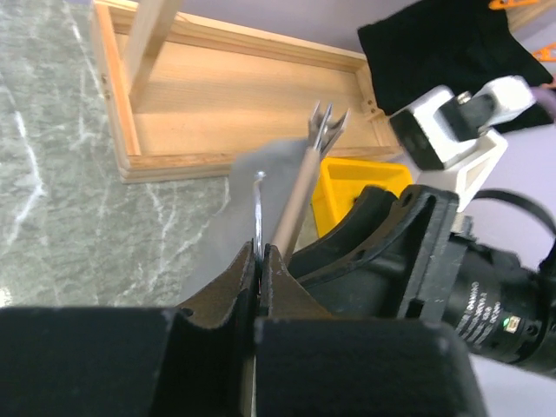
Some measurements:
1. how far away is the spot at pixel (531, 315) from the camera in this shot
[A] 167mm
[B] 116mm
A
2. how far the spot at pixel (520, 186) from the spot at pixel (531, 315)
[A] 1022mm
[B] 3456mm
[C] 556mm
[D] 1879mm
C
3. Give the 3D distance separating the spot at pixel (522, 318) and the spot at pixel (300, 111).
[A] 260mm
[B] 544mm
B
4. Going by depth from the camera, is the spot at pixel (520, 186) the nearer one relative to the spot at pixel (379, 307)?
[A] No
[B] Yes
A
